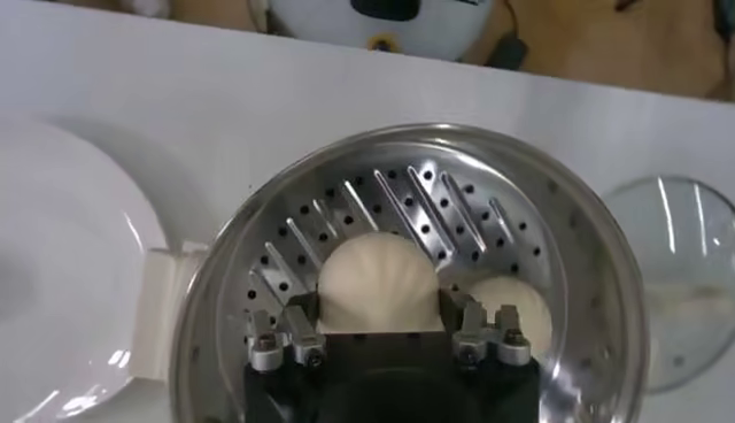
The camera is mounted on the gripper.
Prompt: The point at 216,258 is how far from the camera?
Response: Maybe 226 mm.

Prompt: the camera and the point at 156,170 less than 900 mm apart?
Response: Yes

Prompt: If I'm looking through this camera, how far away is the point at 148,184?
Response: Approximately 399 mm.

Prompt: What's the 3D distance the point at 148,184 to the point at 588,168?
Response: About 506 mm, straight-line.

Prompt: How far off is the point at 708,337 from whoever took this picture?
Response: It's 511 mm away.

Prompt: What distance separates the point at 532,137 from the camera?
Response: Around 451 mm.

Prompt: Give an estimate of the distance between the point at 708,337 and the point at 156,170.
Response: ~722 mm

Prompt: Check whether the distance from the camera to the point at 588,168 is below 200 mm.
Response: No

